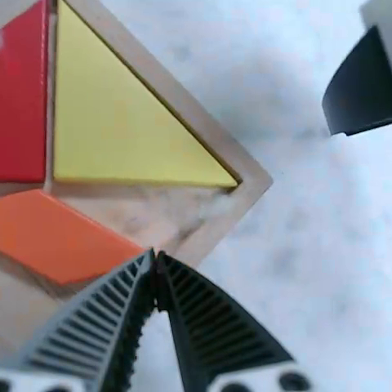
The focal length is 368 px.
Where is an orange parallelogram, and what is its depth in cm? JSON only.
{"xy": [38, 233], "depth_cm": 12.8}
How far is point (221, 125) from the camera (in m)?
0.152
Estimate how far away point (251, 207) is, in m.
0.150
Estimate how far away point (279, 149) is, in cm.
15.6
